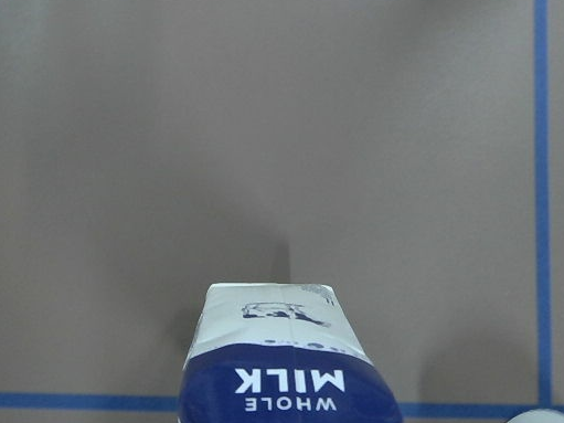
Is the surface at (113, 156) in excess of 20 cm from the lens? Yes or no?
yes
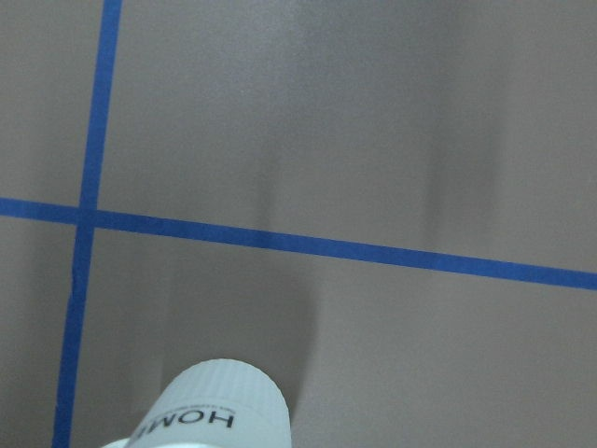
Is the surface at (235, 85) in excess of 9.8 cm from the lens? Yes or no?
yes
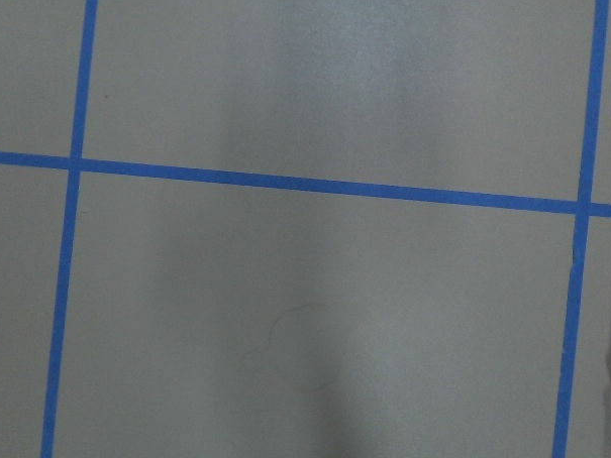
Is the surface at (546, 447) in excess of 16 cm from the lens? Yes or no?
yes
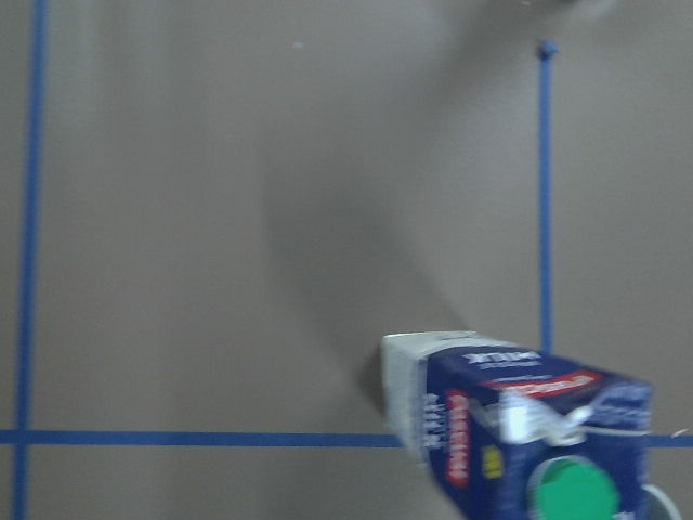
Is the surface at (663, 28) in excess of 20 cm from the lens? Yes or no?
yes
